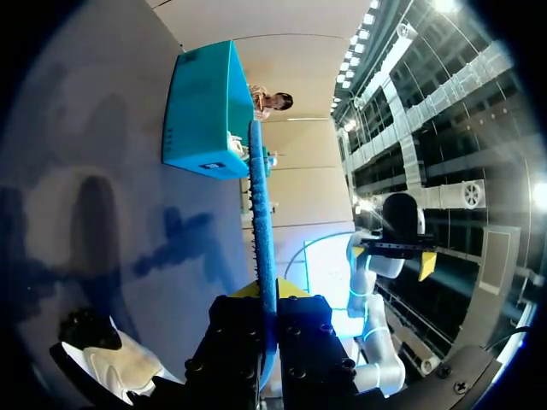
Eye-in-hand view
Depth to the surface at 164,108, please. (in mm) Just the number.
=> 281
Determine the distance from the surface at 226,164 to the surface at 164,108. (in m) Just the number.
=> 0.20
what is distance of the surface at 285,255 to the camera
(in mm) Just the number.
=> 2149
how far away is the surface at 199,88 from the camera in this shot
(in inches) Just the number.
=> 11
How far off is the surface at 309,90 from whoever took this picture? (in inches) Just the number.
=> 80
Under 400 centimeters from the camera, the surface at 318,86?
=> Yes
